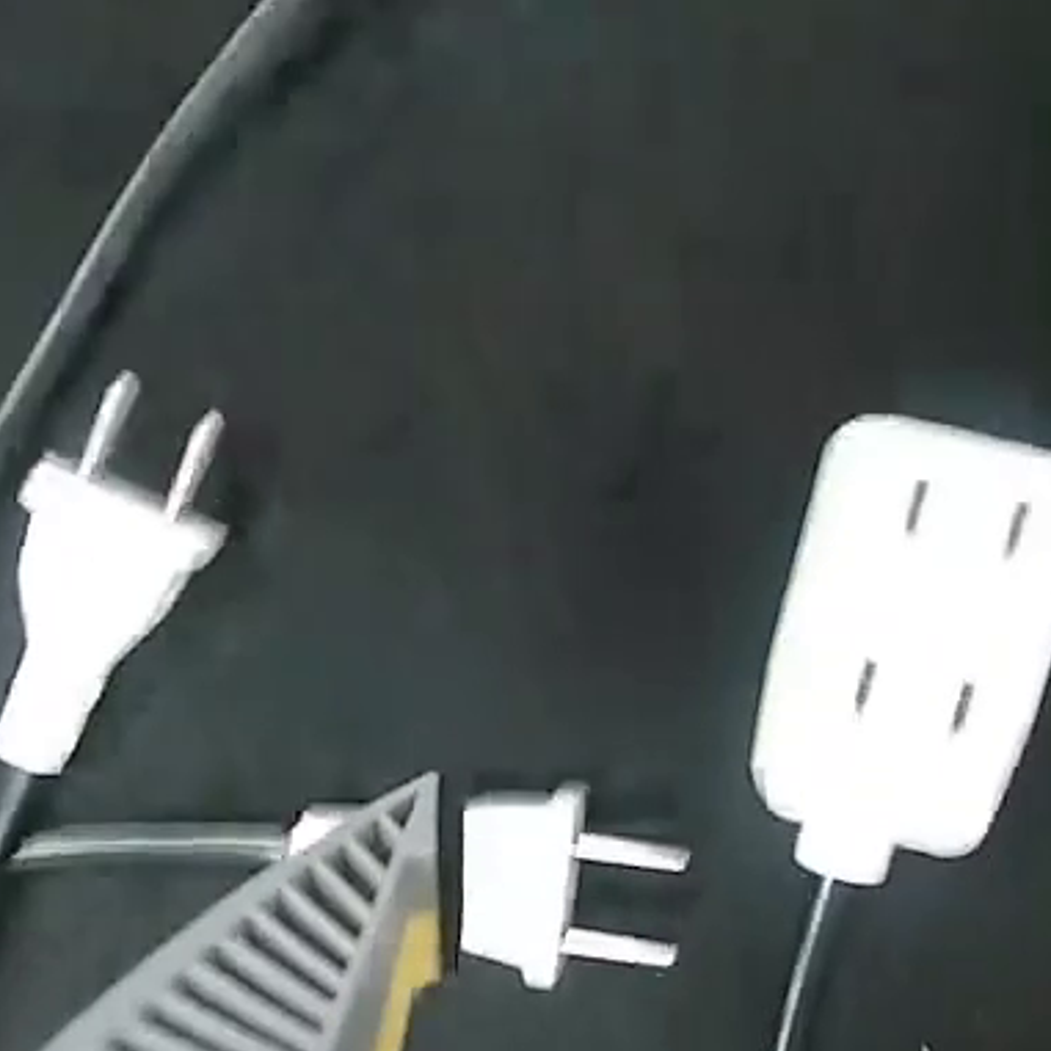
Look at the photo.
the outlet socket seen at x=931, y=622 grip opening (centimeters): 3
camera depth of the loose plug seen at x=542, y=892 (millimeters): 162
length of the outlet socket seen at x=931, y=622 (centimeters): 6
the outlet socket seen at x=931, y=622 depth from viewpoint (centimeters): 15
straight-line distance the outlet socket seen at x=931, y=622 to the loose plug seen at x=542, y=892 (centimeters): 6
